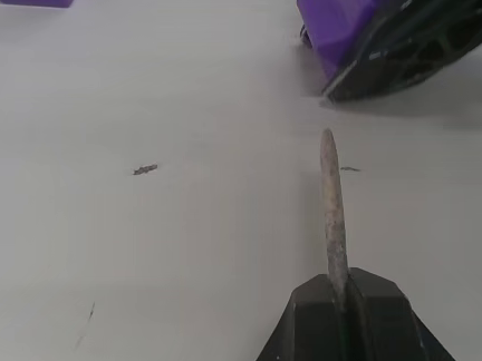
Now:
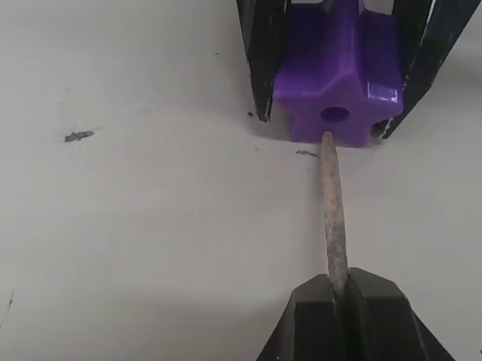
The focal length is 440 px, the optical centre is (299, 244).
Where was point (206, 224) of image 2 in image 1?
[266, 233]
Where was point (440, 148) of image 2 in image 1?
[471, 155]
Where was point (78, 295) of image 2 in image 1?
[153, 303]
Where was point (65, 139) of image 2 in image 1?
[134, 173]
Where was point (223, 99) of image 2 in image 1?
[270, 131]
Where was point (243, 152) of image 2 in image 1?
[293, 171]
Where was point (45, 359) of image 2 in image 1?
out of view
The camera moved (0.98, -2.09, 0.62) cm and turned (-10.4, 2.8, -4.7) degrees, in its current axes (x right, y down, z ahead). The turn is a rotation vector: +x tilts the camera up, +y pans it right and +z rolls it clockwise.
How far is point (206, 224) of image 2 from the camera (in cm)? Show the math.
Match in image 1: (266, 233)
Lens distortion: small
With the camera's turn undone = (266, 233) rotated by (10.4, -2.8, 4.7) degrees = (248, 148)
Parallax in y = 148 - 224 = -76 px
Pixels from centre = 148 - 244 = -96 px
Depth = (focal length · move down - pixels from centre · move ahead) / parallax = (440 · (-2.09) - (-96) · 0.62) / (-76) = (-919.6 - (-59.52)) / (-76) = -860.08 / (-76) = 11.3 cm
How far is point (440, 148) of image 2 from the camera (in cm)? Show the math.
Match in image 1: (471, 155)
Lens distortion: small
With the camera's turn undone = (471, 155) rotated by (10.4, -2.8, 4.7) degrees = (465, 85)
Parallax in y = 85 - 148 = -63 px
Pixels from centre = 85 - 244 = -159 px
Depth = (focal length · move down - pixels from centre · move ahead) / parallax = (440 · (-2.09) - (-159) · 0.62) / (-63) = (-919.6 - (-98.58)) / (-63) = -821.02 / (-63) = 13.0 cm
